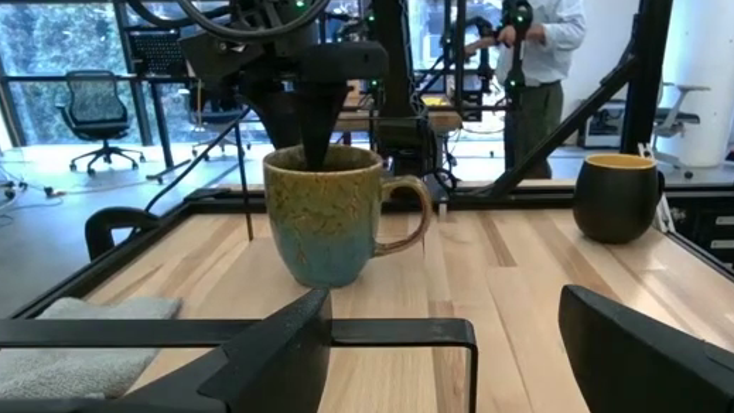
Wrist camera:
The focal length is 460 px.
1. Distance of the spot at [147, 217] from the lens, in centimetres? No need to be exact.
69 cm
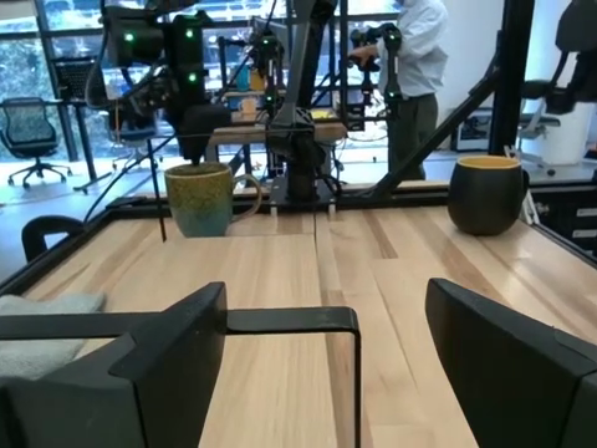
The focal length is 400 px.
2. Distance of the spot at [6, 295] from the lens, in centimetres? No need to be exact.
46 cm
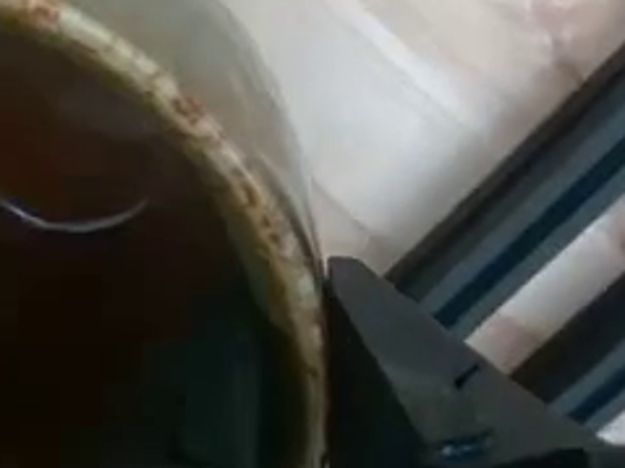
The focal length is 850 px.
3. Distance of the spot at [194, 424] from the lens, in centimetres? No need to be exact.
7 cm
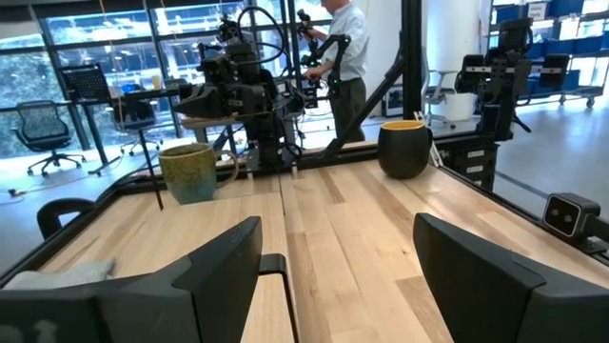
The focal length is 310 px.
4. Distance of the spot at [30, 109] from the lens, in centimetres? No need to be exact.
393 cm
